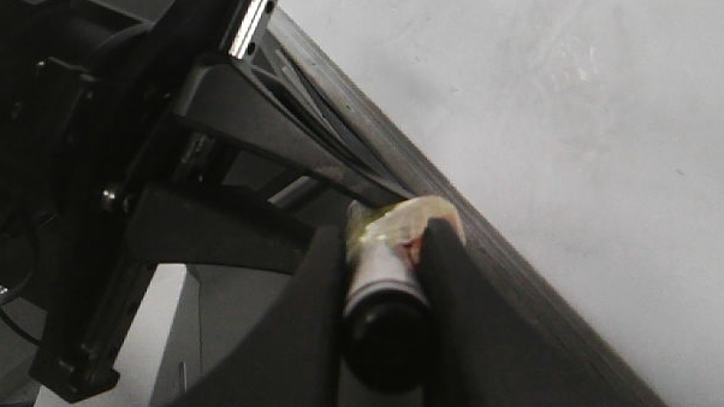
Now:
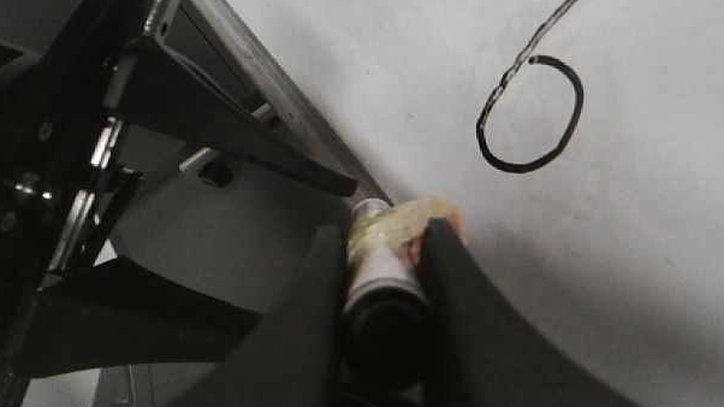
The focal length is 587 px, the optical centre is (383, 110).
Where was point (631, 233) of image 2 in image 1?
[643, 151]
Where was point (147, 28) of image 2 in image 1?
moved
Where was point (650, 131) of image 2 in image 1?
[654, 64]
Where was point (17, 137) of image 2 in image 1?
moved
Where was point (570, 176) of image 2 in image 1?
[590, 113]
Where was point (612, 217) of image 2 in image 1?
[626, 141]
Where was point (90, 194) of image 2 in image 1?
moved
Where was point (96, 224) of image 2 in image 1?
moved
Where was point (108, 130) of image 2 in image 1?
moved
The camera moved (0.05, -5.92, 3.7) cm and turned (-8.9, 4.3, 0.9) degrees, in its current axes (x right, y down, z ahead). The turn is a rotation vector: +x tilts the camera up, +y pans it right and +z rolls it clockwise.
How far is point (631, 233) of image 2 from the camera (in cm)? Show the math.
Same point in image 1: (643, 151)
Lens distortion: small
With the camera's turn undone = (643, 151) rotated by (8.9, -4.3, -0.9) degrees = (592, 56)
Disparity in y = 56 - 233 = -177 px
Pixels from centre = 56 - 110 = -54 px
Depth = (focal length * move down - pixels from centre * move ahead) / disparity = (587 * (-5.92) - (-54) * 3.7) / (-177) = (-3475.04 - (-199.8)) / (-177) = -3275.24 / (-177) = 18.5 cm
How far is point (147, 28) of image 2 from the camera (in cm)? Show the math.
Same point in image 1: it moved, so can't triangulate
Depth: about 17.9 cm
